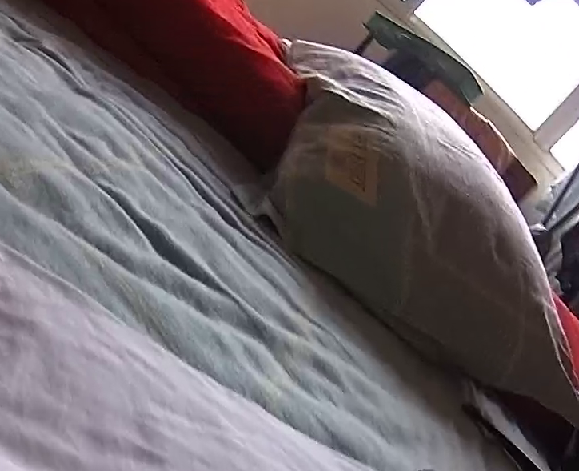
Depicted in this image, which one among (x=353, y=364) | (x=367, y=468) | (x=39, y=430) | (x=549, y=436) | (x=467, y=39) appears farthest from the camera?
(x=467, y=39)

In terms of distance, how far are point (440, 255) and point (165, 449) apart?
443 mm

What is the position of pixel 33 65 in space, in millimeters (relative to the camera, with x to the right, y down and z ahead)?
(-182, -131, 399)

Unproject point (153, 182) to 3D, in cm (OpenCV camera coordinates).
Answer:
(-8.8, -3.6, 38.4)

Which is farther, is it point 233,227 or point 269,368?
point 233,227

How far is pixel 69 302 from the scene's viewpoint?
0.20m

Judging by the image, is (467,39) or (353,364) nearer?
(353,364)

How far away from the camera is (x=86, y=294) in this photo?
213 mm

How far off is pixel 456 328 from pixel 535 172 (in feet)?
6.51

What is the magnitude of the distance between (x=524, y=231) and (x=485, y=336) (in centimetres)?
18.1

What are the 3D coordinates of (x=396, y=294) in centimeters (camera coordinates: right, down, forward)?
(10.0, 5.3, 54.9)

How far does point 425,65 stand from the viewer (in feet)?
5.75

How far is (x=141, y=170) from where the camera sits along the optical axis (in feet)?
1.27

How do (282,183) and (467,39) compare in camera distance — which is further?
(467,39)

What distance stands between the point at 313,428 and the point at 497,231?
432 millimetres

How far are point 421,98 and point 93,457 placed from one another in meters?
0.85

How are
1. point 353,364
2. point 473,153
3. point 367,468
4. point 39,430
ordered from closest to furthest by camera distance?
point 39,430, point 367,468, point 353,364, point 473,153

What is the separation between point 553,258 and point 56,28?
1818 mm

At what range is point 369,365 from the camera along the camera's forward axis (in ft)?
1.39

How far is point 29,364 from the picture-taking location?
157 millimetres

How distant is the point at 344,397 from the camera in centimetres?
33.8

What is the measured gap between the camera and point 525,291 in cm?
61.1

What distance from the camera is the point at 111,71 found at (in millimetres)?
558
